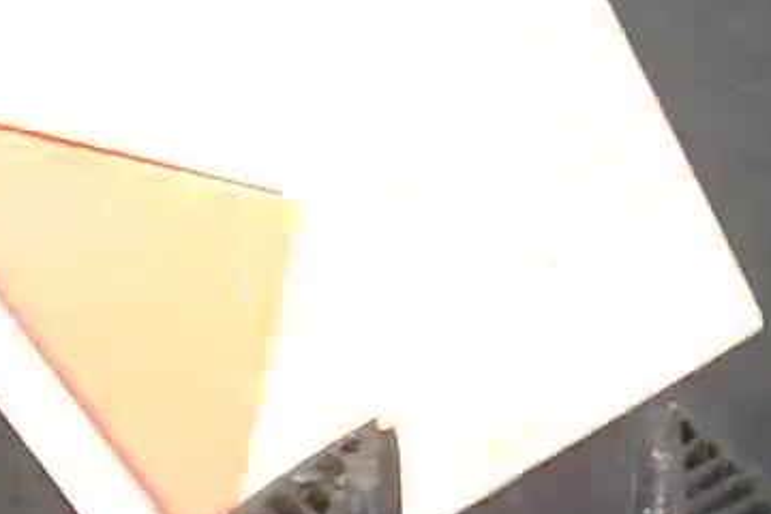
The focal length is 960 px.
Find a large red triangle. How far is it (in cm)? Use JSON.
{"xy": [138, 270], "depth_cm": 17.1}
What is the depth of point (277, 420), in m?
0.181
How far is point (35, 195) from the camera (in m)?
0.166
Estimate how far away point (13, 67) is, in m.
0.162
